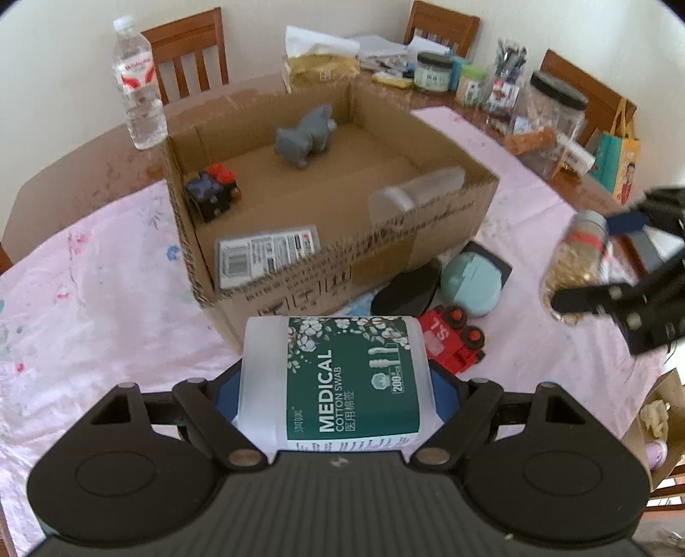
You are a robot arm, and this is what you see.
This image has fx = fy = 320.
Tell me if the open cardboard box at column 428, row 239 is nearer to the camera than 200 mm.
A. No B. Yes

A.

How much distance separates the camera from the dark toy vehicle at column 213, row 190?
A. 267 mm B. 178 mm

A.

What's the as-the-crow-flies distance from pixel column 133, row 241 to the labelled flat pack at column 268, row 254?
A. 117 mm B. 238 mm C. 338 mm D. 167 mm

D.

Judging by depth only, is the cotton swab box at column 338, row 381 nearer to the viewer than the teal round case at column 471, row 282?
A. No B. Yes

B.

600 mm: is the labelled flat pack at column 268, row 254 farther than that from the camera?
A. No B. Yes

A.

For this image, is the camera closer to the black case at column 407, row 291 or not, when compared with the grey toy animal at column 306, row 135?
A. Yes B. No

A.

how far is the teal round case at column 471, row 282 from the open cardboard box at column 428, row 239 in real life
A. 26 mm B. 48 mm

B.

